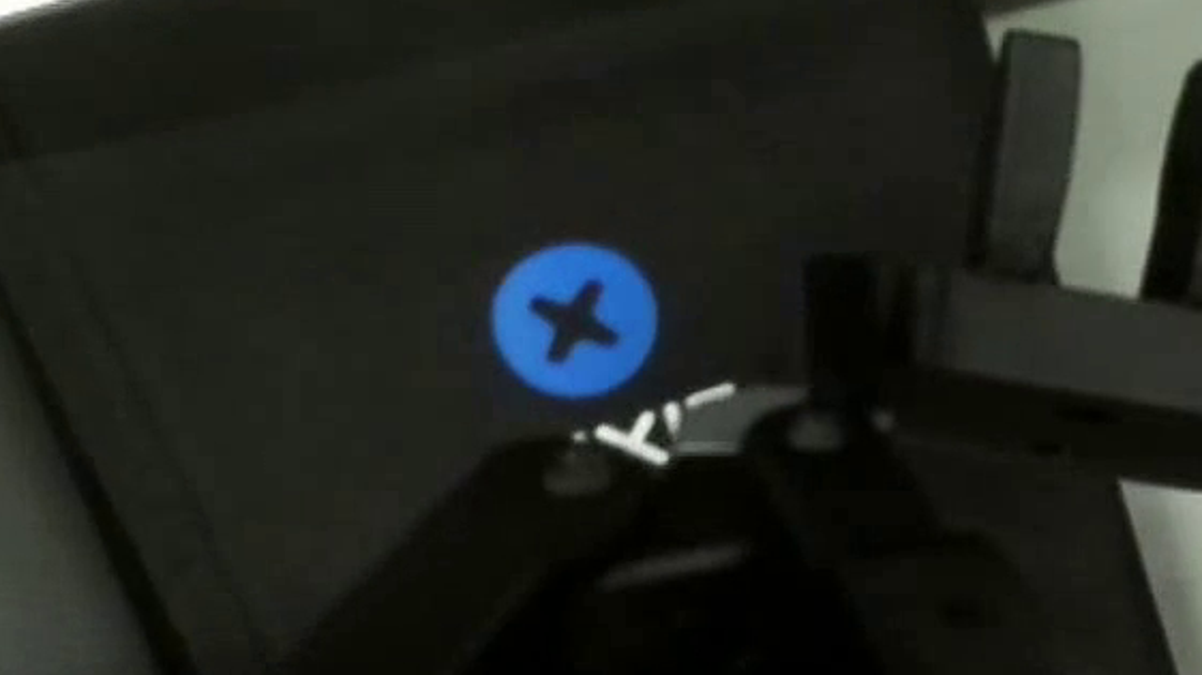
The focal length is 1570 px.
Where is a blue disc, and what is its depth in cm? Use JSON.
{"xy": [526, 322], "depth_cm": 19.8}
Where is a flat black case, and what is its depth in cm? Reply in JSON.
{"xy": [352, 258], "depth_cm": 19.5}
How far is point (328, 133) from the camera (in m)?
0.190
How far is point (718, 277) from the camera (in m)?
0.199
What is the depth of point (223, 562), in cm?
20.5
